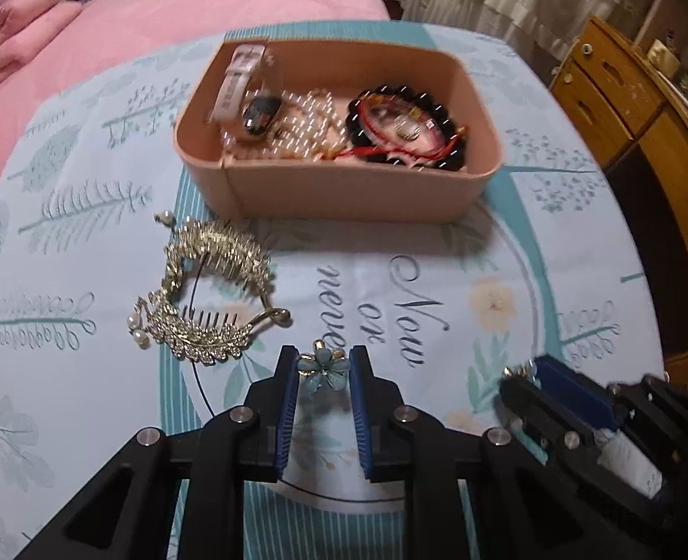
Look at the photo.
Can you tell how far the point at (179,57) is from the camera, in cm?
The depth of the point at (179,57) is 23.3cm.

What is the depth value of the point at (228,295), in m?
From the viewpoint of this photo, the point at (228,295) is 0.153m away.

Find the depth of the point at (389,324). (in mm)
The estimated depth of the point at (389,324) from the camera is 155mm.

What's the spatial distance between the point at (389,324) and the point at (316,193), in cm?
A straight line from the point at (389,324) to the point at (316,193) would be 7.4cm long.

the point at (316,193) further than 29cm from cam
no

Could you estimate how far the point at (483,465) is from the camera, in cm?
The point at (483,465) lies at roughly 6.5cm from the camera.

